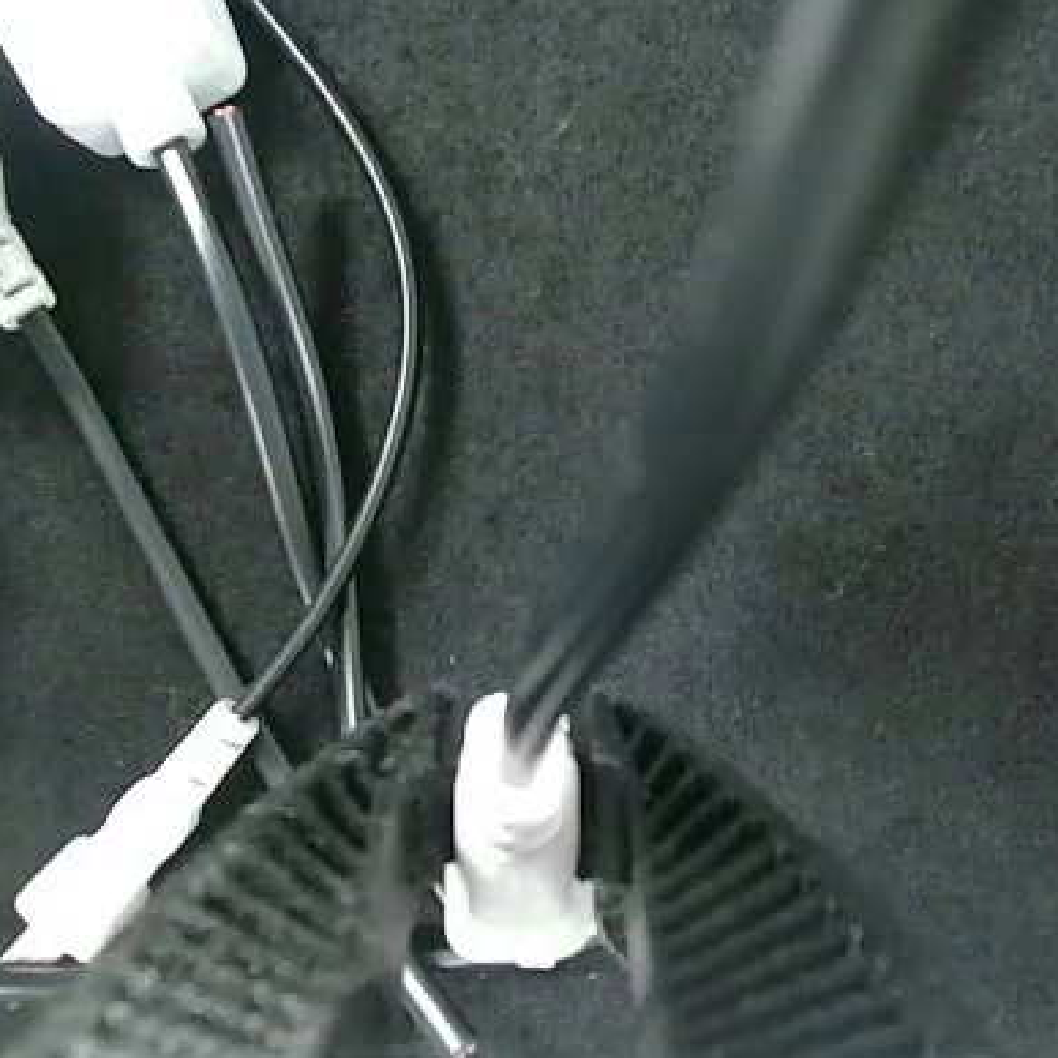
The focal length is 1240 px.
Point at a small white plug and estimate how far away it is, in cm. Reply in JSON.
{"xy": [522, 906], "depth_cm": 12.7}
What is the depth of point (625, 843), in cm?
11.6
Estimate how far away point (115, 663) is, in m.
0.19
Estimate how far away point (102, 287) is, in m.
0.19
